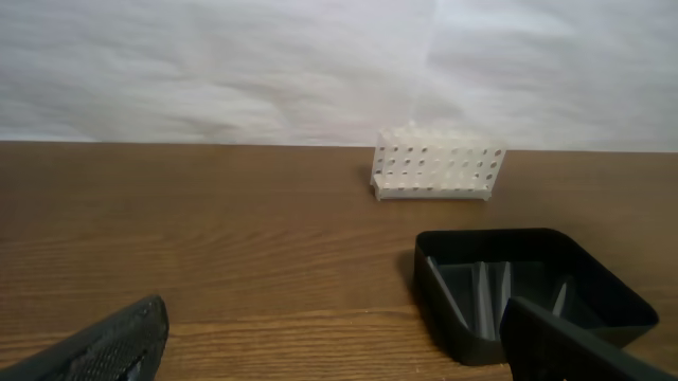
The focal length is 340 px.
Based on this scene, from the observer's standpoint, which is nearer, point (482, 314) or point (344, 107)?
point (482, 314)

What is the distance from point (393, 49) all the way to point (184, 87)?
1.162ft

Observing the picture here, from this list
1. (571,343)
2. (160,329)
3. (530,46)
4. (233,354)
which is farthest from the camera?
(530,46)

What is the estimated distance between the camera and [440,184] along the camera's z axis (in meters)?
0.506

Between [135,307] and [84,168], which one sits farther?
[84,168]

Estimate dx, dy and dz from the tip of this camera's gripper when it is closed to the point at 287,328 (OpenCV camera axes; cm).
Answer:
(-3.9, 8.3, 19.9)

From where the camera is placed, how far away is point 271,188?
49.9cm

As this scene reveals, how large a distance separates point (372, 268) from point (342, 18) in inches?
15.67

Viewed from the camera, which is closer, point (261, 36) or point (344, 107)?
point (261, 36)

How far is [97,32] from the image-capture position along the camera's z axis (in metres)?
0.509

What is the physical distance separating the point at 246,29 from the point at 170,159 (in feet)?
0.786

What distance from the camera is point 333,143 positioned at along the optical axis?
2.140ft

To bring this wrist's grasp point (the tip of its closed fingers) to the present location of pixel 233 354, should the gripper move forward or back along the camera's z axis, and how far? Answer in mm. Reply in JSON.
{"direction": "forward", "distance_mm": 174}

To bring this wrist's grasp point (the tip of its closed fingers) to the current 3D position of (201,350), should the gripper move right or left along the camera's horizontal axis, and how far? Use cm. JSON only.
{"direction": "left", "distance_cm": 10.4}

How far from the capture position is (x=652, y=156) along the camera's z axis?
76.3 centimetres

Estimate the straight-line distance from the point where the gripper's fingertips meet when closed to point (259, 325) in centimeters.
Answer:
22.3

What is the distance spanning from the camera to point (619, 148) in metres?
0.756

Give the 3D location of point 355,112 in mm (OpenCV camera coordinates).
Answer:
(42, -144, 626)

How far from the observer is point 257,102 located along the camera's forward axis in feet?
1.941

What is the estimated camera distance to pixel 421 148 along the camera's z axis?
0.471m

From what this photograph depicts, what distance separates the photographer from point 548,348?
76mm

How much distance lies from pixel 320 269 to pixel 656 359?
1.025 feet

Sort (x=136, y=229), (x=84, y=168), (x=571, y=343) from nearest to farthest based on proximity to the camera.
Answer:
(x=571, y=343)
(x=136, y=229)
(x=84, y=168)

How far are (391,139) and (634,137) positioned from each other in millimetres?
649

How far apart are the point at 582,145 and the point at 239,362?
810 millimetres

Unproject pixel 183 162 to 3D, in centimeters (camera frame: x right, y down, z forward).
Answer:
(-23.8, -4.7, 54.6)

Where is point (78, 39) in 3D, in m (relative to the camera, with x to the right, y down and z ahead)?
(-0.382, -0.229, 0.512)
